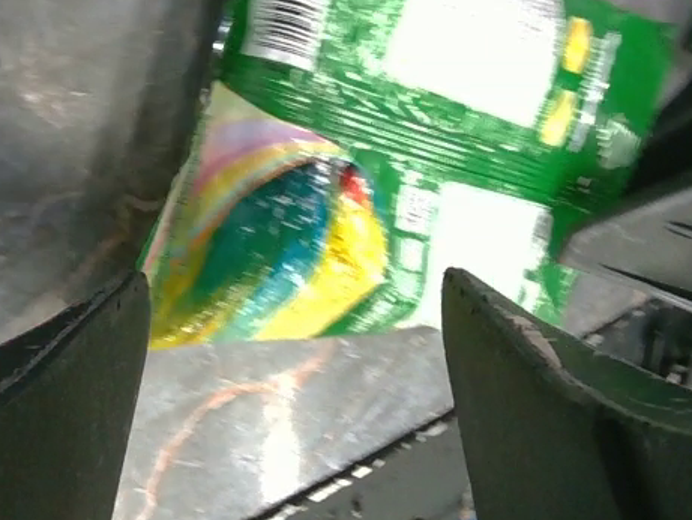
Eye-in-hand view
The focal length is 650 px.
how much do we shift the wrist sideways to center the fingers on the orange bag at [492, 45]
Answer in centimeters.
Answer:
I'd need a view that shows the orange bag, and this one doesn't.
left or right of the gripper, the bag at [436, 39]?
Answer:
Pretty sure it's right.
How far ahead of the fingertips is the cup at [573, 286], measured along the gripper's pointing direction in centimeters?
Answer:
I can't find the cup in this picture.
